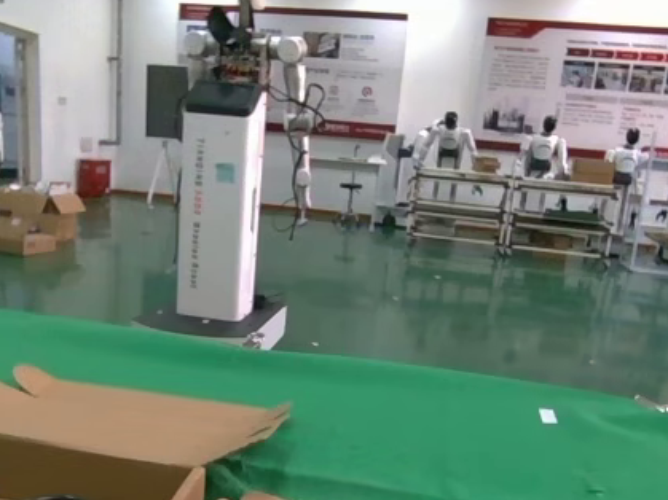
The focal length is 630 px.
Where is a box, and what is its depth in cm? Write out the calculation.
Location: (590, 171)
Endpoints: (573, 170), (613, 173)
Span in the image = sqrt((613 - 573)**2 + (173 - 170)**2) = 40 px
True span ~ 34.5 cm
Distance = focal length * true span / span in the image = 630 * 34.5 / 40 = 543.4 cm
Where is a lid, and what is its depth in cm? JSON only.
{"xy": [118, 422], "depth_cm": 55.9}
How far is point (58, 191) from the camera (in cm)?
512.2
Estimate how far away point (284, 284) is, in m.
4.303
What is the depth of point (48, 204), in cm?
500.5
